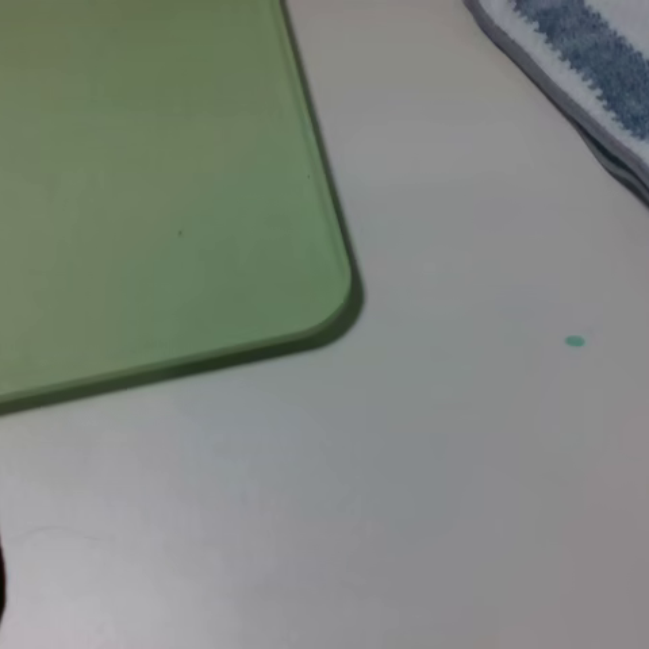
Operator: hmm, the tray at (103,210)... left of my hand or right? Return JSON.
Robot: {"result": "left"}
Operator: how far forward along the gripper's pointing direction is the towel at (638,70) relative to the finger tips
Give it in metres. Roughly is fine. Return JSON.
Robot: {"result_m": 0.39}
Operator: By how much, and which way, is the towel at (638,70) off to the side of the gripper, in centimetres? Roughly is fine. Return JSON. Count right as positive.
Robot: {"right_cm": 19}
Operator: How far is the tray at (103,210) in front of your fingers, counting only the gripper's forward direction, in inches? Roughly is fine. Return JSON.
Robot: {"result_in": 13}
